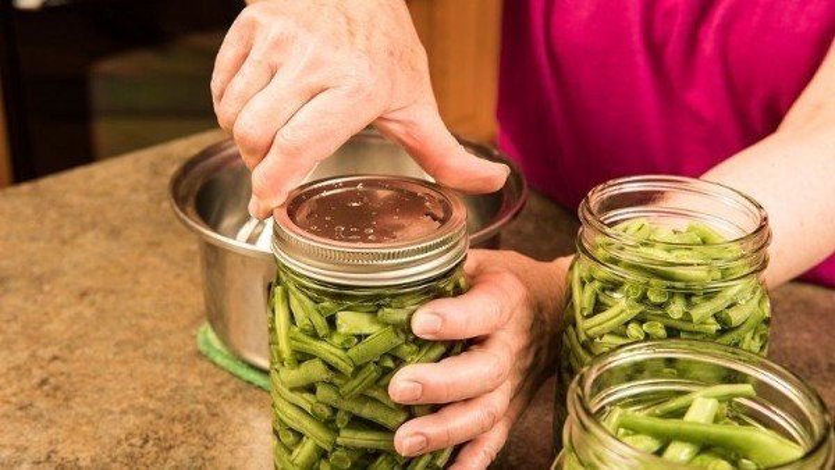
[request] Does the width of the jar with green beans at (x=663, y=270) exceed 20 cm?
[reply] No.
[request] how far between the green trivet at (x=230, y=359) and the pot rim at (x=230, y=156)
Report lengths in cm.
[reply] I get 13.4 cm.
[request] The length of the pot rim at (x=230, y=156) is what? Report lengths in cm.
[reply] Best guess, 20.3 cm.
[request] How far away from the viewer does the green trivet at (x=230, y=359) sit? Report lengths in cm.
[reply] Depth: 84.2 cm.
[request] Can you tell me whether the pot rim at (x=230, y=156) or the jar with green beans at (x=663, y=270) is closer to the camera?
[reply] Pretty sure it's the jar with green beans.
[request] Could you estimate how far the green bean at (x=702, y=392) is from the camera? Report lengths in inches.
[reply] Approximately 23.9 in.
